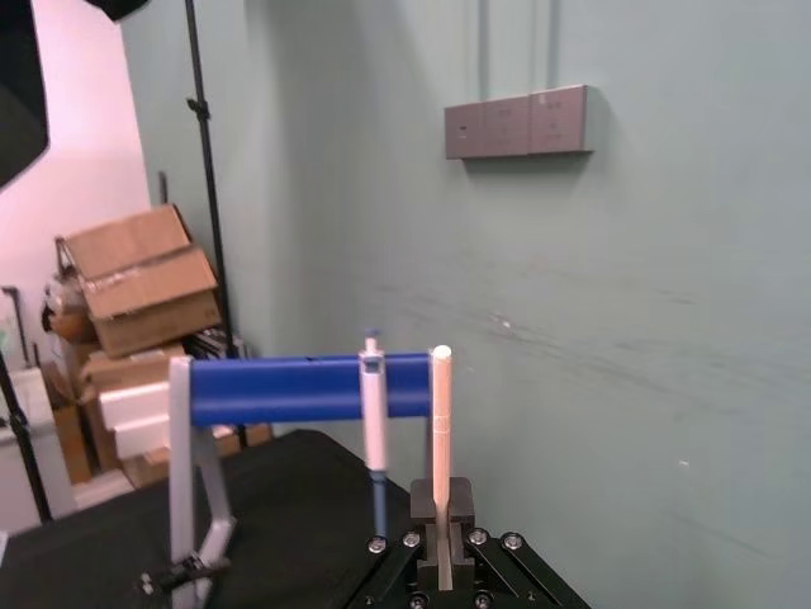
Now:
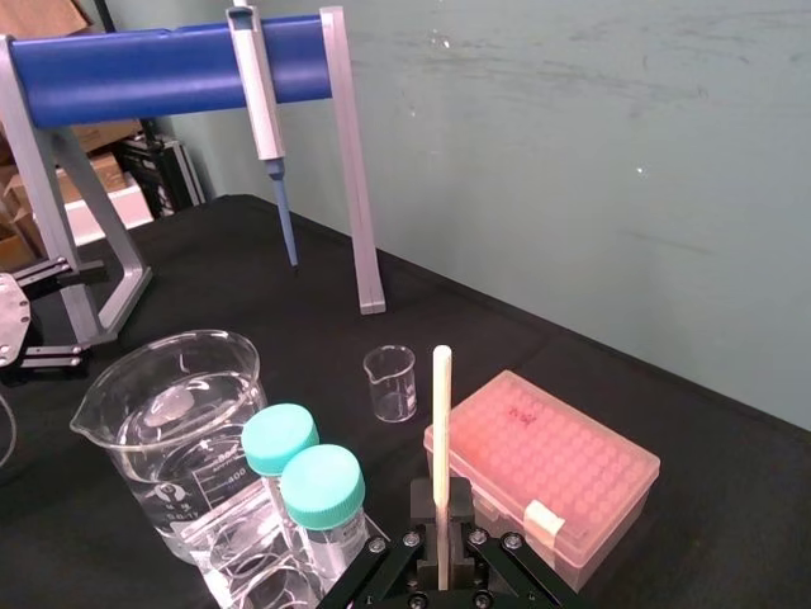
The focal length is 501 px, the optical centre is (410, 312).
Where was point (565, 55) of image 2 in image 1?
[613, 356]
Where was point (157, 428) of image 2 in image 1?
out of view
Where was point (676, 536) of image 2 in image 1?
out of view
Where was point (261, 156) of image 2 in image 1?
[371, 467]
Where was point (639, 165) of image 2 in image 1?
[682, 459]
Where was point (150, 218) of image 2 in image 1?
hidden
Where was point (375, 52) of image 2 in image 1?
[441, 315]
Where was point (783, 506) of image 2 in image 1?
out of view
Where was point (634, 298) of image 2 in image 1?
[685, 580]
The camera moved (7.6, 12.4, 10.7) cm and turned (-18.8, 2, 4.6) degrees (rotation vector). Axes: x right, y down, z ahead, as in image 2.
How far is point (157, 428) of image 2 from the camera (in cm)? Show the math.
Match in image 1: out of view, so can't triangulate
Estimated depth ≈ 27.7 cm
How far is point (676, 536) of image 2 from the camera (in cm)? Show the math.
Match in image 1: out of view, so can't triangulate
Estimated depth ≈ 30.3 cm
